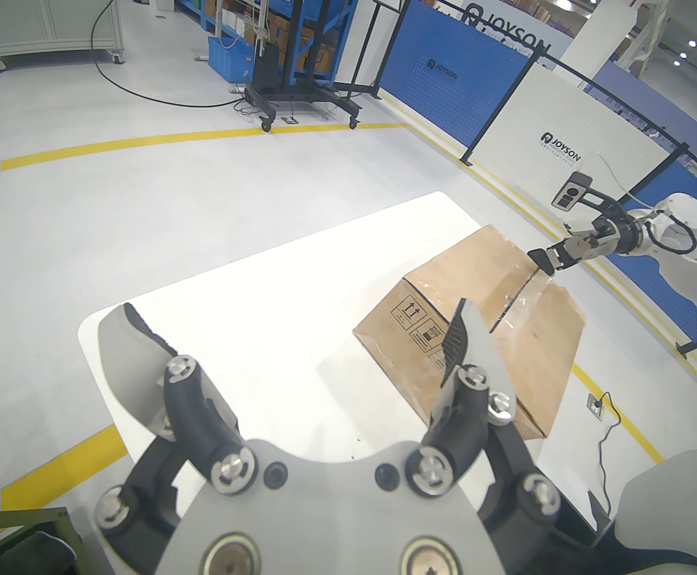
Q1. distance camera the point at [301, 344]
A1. 40.8 centimetres

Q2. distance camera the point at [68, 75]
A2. 160.6 centimetres

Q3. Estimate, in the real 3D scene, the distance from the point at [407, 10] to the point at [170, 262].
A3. 363.6 centimetres

